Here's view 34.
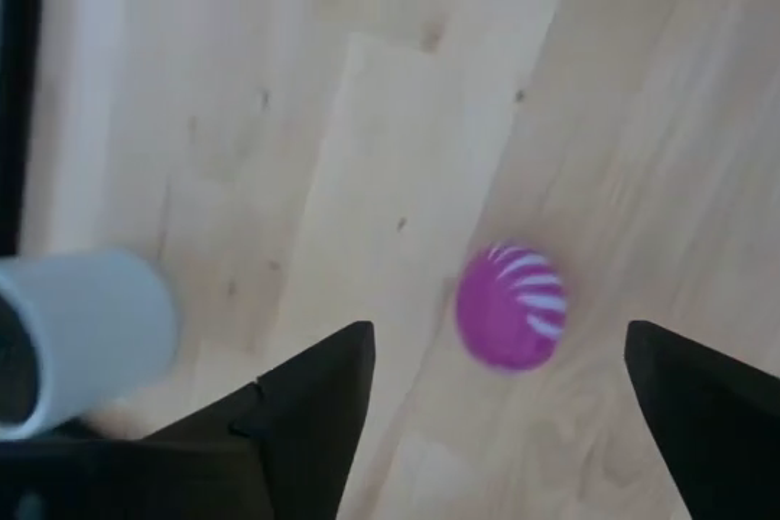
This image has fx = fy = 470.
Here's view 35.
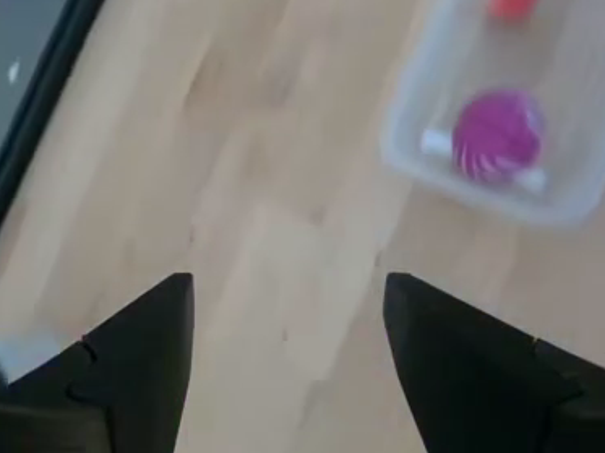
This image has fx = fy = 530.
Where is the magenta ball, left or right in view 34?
Right

